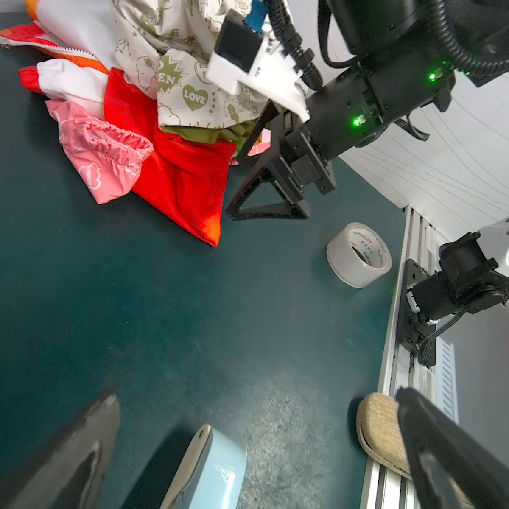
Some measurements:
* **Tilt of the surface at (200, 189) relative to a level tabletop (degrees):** 37
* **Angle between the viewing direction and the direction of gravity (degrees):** 44
